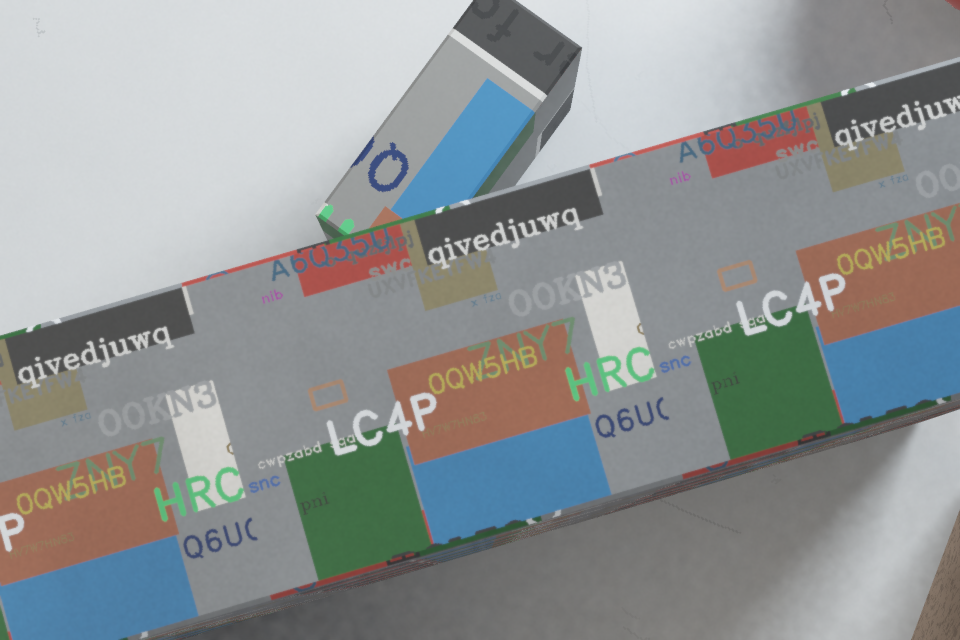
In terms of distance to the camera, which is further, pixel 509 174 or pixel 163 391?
pixel 509 174

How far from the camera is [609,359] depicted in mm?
404

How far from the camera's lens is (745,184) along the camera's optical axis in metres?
0.407

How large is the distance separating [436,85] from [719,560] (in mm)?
161

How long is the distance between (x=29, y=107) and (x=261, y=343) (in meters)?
0.328

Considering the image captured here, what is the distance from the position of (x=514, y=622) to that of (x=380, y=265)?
30.9cm

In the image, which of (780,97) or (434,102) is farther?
(780,97)

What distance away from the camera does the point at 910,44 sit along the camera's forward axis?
2.347 ft

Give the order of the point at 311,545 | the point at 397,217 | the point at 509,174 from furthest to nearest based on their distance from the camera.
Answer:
the point at 509,174 → the point at 397,217 → the point at 311,545

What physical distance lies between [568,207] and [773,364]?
0.040 meters

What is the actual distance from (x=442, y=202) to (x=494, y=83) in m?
0.031

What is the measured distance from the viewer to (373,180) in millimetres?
624

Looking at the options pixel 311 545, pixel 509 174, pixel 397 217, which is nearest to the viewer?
pixel 311 545

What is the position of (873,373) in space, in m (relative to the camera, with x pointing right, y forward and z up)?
(0.061, 0.404, -0.008)

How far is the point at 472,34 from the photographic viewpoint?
24.69 inches

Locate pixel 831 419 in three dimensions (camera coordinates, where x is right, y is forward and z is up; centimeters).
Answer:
(5.4, 40.3, -1.5)

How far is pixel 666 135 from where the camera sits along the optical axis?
2.340 ft

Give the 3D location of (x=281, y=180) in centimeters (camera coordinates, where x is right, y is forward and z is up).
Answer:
(-5.4, 71.2, 3.8)

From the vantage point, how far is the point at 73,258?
2.330 ft

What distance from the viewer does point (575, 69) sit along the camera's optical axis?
0.648 metres

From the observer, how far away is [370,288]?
40.5cm

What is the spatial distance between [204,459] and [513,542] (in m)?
0.307
